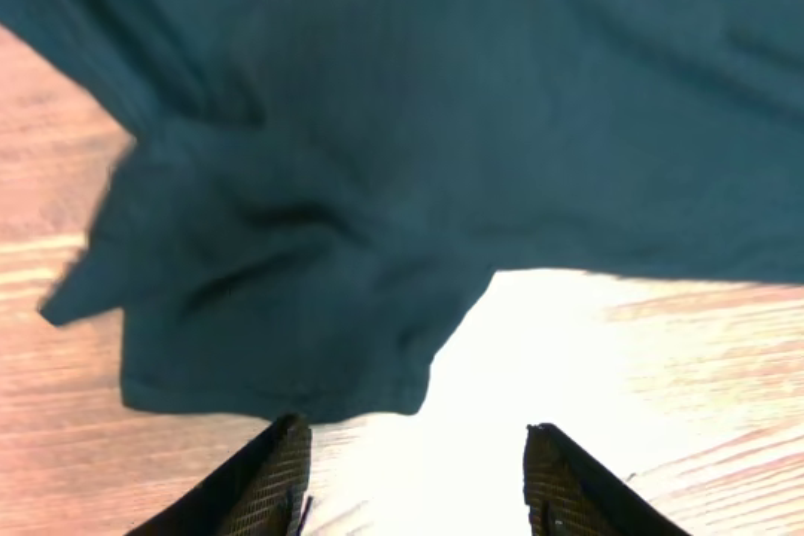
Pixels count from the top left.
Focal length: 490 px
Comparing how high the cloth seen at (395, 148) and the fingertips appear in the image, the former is higher.
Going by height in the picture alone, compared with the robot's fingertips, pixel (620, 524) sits lower.
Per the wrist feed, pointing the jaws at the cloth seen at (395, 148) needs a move up.
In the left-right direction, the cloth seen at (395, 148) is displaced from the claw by 0.5 inches left.
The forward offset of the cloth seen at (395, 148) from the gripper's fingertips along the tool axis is 5.9 inches.
